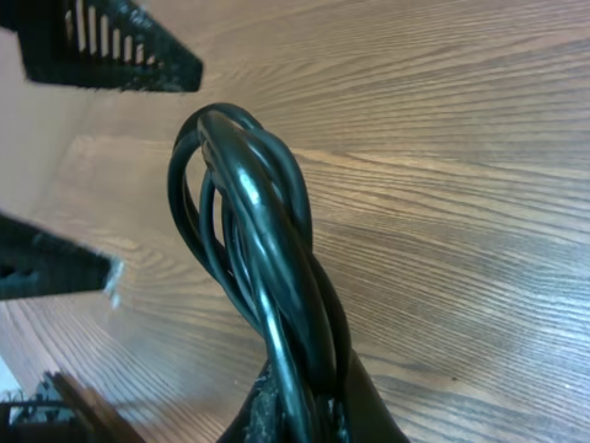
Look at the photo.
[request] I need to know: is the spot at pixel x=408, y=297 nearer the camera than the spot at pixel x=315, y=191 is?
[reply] Yes.
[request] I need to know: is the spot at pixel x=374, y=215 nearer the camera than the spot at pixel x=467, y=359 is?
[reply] No.
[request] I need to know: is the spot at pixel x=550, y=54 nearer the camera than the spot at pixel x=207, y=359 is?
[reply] Yes.
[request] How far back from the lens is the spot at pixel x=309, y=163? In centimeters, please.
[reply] Roughly 42.9 cm.
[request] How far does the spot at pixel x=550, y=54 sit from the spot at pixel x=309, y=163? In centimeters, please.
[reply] That's roughly 23.9 cm.
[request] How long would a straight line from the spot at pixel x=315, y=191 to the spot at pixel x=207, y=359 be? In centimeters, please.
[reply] Approximately 20.5 cm.
